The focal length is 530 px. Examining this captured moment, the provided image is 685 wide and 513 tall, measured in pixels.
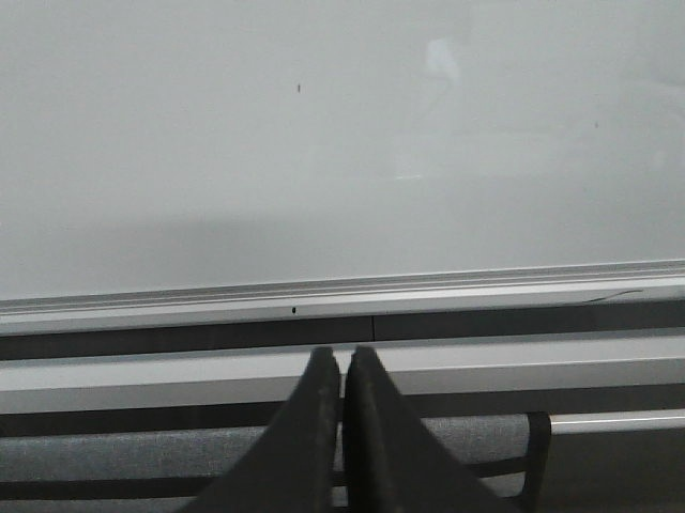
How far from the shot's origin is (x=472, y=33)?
210 mm

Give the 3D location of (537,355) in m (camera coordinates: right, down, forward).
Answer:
(0.091, 0.056, 0.248)

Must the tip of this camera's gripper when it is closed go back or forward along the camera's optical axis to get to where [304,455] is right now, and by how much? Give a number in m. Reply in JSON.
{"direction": "back", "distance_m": 0.044}

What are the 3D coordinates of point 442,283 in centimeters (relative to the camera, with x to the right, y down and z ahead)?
(4.3, 2.1, 22.7)

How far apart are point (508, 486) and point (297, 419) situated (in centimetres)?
25.5

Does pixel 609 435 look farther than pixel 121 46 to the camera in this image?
Yes

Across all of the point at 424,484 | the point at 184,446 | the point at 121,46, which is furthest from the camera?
the point at 184,446

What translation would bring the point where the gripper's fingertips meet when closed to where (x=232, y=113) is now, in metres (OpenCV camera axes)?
(-0.046, -0.084, 0.104)

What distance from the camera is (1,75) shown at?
21.9 centimetres

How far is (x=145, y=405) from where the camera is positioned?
0.251 m

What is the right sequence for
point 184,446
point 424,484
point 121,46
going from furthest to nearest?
point 184,446 > point 121,46 > point 424,484

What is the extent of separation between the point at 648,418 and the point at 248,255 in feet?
0.700

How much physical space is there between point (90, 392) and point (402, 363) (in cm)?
14.6

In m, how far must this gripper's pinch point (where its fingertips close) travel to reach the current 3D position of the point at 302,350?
0.131

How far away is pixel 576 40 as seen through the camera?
210 mm

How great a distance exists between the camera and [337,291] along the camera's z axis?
9.02 inches

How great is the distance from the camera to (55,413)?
0.837 ft

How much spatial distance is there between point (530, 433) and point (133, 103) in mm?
248

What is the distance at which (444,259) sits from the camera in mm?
257

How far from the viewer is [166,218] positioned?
24.2 centimetres

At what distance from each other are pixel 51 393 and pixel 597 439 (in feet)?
0.893

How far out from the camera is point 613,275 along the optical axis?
22.7cm

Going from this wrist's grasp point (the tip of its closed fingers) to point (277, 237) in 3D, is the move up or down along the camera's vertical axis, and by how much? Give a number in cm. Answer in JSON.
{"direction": "up", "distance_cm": 3.2}

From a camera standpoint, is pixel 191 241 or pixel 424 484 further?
pixel 191 241

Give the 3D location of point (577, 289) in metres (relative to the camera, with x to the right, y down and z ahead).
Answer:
(0.098, 0.023, 0.222)

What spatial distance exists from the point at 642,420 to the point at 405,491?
25.5 centimetres

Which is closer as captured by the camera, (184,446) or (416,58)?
(416,58)
